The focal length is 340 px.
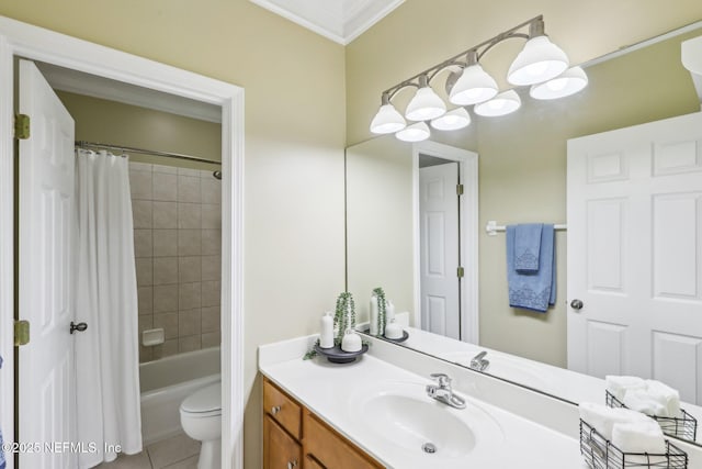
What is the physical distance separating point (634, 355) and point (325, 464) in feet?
3.30

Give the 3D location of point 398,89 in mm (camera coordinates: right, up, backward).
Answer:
(209, 635, -1491)

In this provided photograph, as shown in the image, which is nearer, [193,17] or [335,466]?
[335,466]

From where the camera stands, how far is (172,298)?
114 inches

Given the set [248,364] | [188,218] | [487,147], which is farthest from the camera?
[188,218]

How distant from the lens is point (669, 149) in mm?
892

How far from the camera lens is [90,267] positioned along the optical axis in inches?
79.7

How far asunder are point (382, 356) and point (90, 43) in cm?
173

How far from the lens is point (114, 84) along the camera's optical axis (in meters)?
2.32

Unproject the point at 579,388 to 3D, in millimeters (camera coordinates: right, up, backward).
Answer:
(704, -472, -1046)

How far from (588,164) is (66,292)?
2.30 meters

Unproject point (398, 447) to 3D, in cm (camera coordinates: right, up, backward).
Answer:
(13, -60, -96)

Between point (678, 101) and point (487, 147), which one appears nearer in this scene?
point (678, 101)

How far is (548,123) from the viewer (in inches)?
44.5

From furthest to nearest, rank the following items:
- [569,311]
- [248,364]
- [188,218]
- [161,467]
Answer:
[188,218]
[161,467]
[248,364]
[569,311]

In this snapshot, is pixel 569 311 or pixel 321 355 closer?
pixel 569 311

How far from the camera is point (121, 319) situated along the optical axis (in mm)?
2168

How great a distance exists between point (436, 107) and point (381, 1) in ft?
2.36

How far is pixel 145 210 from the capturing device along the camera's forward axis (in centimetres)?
275

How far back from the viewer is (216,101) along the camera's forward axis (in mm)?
1513

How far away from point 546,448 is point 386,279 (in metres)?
0.95

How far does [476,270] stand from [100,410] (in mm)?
2241

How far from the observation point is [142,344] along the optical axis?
9.00 feet
